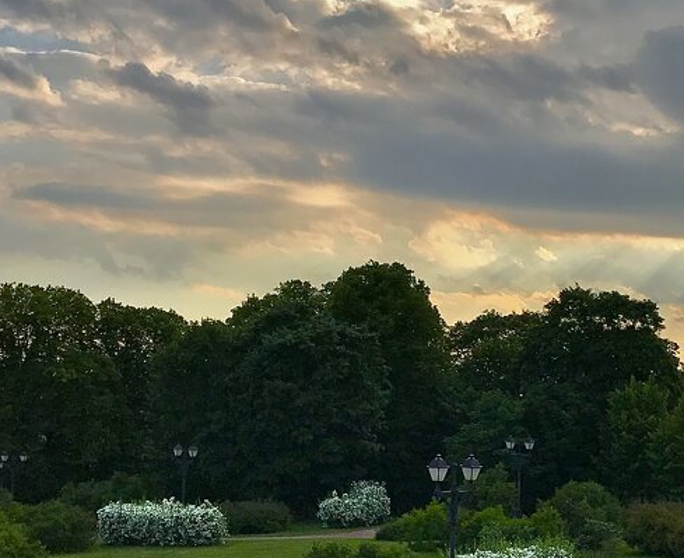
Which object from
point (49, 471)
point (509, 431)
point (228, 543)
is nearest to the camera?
point (228, 543)

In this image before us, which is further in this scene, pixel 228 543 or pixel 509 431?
pixel 509 431

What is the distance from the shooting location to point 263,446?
6291cm

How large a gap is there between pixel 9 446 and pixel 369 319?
71.5 ft

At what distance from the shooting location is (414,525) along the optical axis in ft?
154

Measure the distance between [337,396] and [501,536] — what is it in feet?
86.8

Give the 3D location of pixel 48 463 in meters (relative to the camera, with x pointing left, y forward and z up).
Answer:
(17.09, 72.89, -10.87)

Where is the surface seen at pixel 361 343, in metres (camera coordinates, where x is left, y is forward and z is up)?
(-1.03, 63.92, -3.38)

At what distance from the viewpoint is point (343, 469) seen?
6240 centimetres

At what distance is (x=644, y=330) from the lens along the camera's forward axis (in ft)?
221

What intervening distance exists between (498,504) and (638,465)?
13175 millimetres

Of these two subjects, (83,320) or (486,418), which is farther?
(83,320)

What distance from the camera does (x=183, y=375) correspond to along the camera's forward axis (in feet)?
223

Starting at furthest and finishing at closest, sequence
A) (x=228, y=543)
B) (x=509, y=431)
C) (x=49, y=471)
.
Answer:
(x=49, y=471), (x=509, y=431), (x=228, y=543)

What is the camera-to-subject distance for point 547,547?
3336 centimetres

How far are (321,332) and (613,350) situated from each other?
16.6 metres

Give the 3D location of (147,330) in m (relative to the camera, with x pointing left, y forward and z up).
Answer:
(12.20, 78.76, -3.35)

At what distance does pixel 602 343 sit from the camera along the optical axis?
6676 cm

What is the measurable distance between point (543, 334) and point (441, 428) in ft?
26.3

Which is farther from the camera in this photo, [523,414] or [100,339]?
[100,339]

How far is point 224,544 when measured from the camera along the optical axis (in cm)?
5095

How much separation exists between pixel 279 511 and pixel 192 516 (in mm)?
7524

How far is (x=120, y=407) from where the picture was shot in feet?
242
